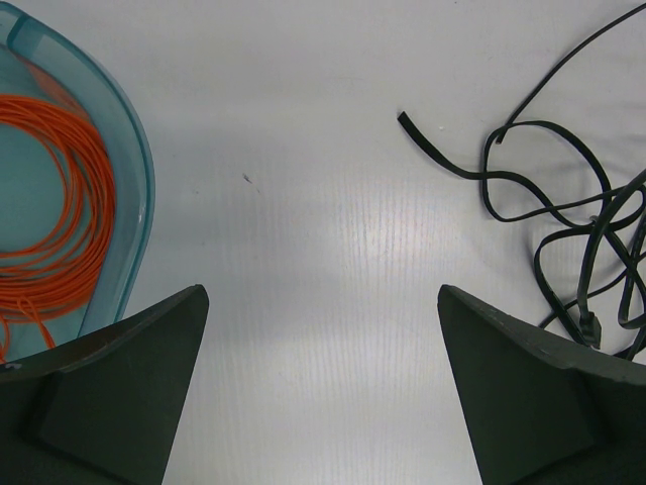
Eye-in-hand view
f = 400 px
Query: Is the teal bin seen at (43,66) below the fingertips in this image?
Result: No
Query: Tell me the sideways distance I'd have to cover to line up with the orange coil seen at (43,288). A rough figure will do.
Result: Left 17 cm
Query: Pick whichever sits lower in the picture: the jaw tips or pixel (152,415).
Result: Pixel (152,415)
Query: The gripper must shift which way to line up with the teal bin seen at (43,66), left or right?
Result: Left
